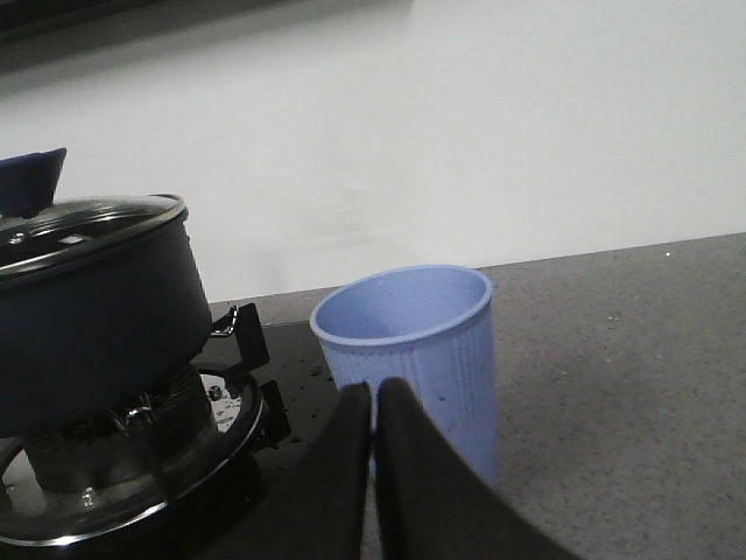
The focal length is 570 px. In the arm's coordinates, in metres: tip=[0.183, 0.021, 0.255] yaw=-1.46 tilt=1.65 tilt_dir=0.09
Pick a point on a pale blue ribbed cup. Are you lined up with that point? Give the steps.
Pale blue ribbed cup: pixel (408, 350)
Where the gripper would land if lowered vertically: below the image
Offset right in the image ≈ 0.005 m
Offset up in the image ≈ 0.097 m
Image right, in the arm's axes = (cos(yaw), sin(yaw)) = (cos(-1.46), sin(-1.46)) = (0.111, -0.994)
Image up, in the arm's axes = (-sin(yaw), cos(yaw)) = (0.994, 0.111)
Move = offset right * image right + offset up * image up = 0.005 * (0.111, -0.994) + 0.097 * (0.994, 0.111) = (0.097, 0.006) m
New position = tip + move = (0.183, 0.021) + (0.097, 0.006) = (0.280, 0.027) m
Distance to move = sqrt(0.097^2 + 0.006^2) = 0.097 m
Lined up (within 0.02 m)? 0.097 >= 0.02, so no
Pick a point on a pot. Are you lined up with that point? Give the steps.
Pot: pixel (93, 314)
Where the gripper would land if lowered vertically: below the image
Offset right in the image ≈ -0.139 m
Offset up in the image ≈ 0.158 m
Image right, in the arm's axes = (cos(yaw), sin(yaw)) = (cos(-1.46), sin(-1.46)) = (0.111, -0.994)
Image up, in the arm's axes = (-sin(yaw), cos(yaw)) = (0.994, 0.111)
Move = offset right * image right + offset up * image up = -0.139 * (0.111, -0.994) + 0.158 * (0.994, 0.111) = (0.142, 0.156) m
New position = tip + move = (0.183, 0.021) + (0.142, 0.156) = (0.325, 0.177) m
Distance to move = sqrt(0.142^2 + 0.156^2) = 0.211 m
Lined up (within 0.02 m)? 0.211 >= 0.02, so no
